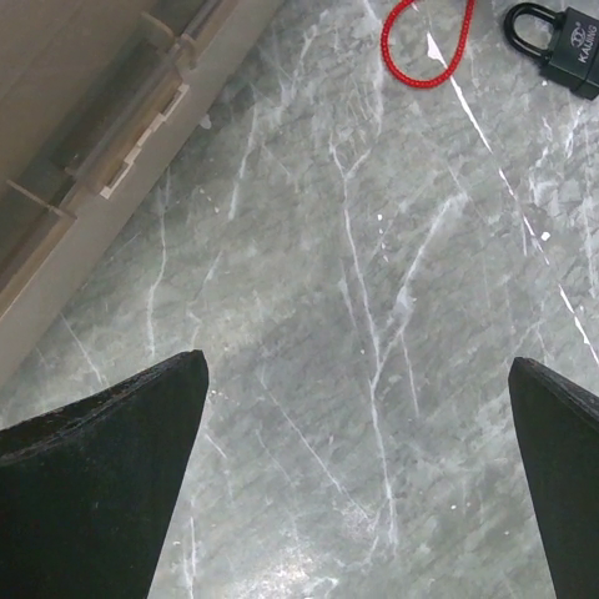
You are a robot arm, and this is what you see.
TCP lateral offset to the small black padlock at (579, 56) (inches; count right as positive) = +6.0
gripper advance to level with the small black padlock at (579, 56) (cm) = 31.5
